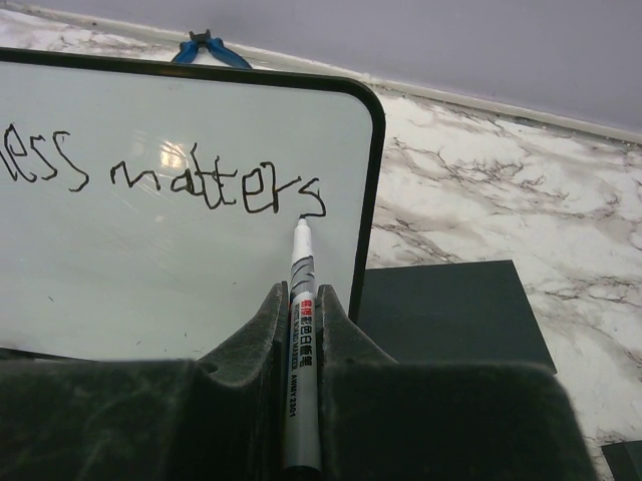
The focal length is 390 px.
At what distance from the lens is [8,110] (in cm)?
18.8

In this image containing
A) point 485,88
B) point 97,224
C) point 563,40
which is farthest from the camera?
point 485,88

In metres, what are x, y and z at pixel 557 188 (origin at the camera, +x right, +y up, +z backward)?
(0.254, 0.060, -0.425)

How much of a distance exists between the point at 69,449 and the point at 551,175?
19.57 inches

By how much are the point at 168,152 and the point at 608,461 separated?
354mm

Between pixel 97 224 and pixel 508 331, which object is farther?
pixel 508 331

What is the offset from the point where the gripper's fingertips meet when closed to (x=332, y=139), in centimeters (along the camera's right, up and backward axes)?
(1.0, 6.6, -2.6)

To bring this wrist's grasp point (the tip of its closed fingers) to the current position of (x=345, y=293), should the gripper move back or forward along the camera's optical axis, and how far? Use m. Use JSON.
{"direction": "forward", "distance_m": 0.069}

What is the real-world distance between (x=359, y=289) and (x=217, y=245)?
0.267ft

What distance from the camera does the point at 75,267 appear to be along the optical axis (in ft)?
0.775

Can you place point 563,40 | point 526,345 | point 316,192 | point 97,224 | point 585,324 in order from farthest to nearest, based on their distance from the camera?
point 563,40 > point 585,324 > point 526,345 > point 97,224 > point 316,192

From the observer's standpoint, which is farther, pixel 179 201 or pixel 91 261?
pixel 91 261

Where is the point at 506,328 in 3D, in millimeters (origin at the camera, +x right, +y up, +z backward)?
(142, -66, -306)

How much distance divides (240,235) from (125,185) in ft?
0.210

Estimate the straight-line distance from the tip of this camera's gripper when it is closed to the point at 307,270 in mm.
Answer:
11

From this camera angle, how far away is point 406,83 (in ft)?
1.730

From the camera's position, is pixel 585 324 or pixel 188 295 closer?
pixel 188 295

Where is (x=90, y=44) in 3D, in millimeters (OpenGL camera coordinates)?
(-326, 278, -543)

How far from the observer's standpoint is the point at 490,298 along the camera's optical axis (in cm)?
31.9

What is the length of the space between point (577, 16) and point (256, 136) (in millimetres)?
427

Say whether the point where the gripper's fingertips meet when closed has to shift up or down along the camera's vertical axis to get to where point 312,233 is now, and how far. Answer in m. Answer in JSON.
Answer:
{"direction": "up", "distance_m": 0.024}

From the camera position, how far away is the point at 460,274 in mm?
331

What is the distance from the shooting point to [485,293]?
32.2cm

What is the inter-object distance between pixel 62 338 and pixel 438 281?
0.938ft

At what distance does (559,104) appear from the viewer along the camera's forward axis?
495 millimetres

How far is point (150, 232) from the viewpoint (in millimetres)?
215

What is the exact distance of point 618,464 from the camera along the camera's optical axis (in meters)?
0.271
